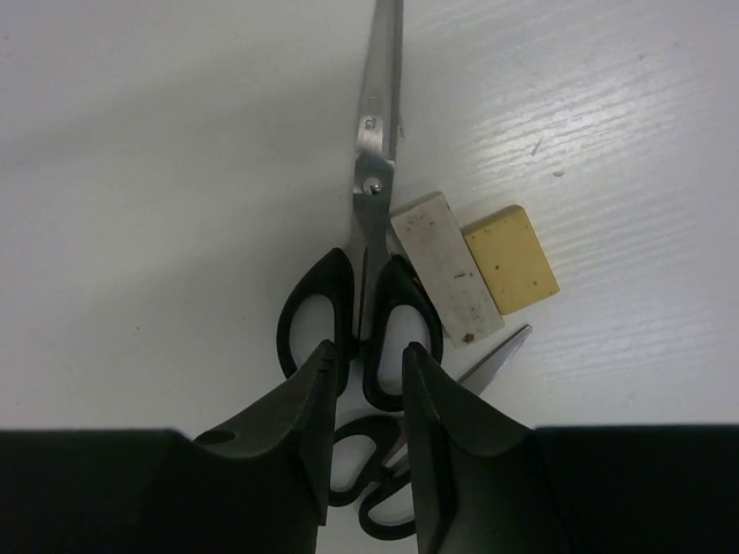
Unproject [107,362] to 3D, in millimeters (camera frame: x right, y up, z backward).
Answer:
(-118, -37, -199)

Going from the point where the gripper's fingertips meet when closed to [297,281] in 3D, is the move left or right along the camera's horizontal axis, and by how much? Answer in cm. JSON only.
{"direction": "left", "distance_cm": 2.8}

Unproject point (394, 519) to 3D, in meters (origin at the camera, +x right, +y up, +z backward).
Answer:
(0.009, -0.109, -0.205)

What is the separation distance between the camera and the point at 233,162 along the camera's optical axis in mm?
167

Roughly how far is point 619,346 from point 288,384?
0.131 m

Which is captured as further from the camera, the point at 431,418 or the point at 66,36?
the point at 66,36

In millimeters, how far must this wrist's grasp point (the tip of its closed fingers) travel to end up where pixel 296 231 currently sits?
56

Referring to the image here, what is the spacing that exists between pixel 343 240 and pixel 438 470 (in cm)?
11.4

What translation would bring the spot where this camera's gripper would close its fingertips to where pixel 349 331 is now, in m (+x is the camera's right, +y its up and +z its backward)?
(-0.008, 0.003, -0.029)

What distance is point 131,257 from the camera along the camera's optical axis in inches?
7.21

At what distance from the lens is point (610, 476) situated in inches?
1.26

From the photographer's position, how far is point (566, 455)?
0.033m

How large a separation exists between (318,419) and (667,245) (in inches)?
5.45

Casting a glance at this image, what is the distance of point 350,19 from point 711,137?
126 millimetres

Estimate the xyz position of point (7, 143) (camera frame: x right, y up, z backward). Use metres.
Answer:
(-0.143, 0.053, -0.175)

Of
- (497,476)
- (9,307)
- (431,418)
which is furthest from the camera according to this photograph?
(9,307)

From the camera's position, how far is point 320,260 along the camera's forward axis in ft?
0.568

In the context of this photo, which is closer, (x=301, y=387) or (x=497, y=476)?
(x=497, y=476)

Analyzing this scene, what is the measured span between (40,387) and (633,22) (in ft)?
0.908

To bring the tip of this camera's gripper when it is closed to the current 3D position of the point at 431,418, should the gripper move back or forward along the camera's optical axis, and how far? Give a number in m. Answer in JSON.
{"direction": "back", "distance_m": 0.066}

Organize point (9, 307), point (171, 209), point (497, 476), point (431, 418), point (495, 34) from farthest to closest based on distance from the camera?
point (9, 307) → point (171, 209) → point (495, 34) → point (431, 418) → point (497, 476)

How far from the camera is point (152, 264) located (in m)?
0.183

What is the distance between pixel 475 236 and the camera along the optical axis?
0.514 feet

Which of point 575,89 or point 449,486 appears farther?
point 575,89

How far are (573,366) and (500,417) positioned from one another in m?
0.106

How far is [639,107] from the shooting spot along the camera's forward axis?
0.484 ft

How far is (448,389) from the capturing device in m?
0.100
